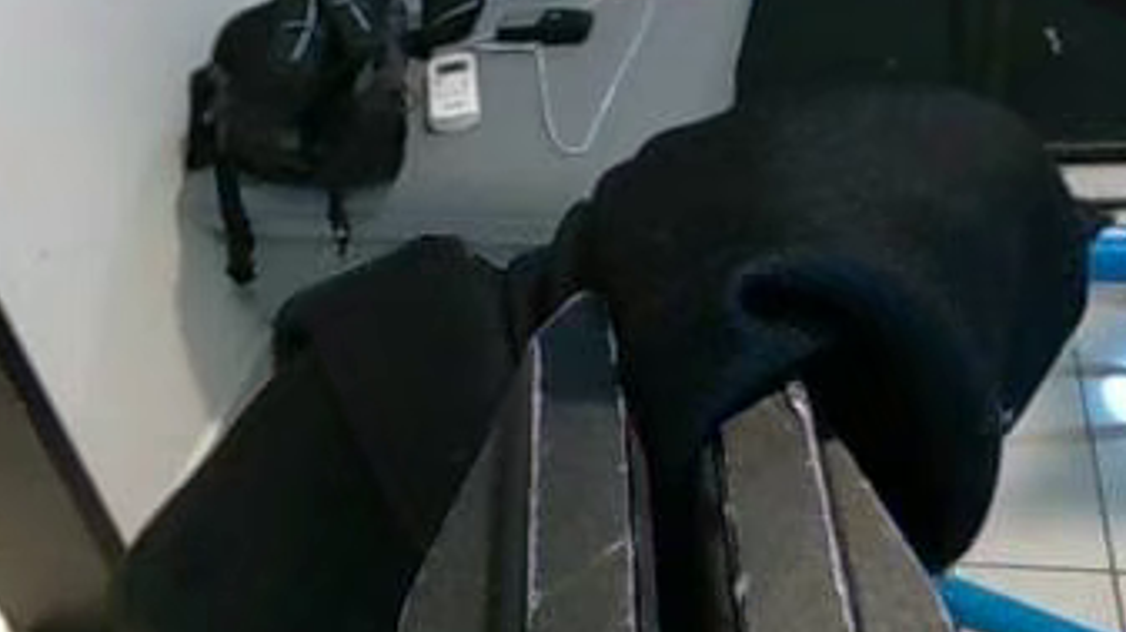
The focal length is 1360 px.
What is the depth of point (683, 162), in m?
0.112
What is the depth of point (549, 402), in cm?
8.2
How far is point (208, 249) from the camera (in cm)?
132.1
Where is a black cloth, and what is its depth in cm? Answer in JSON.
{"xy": [873, 249], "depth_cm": 9.6}
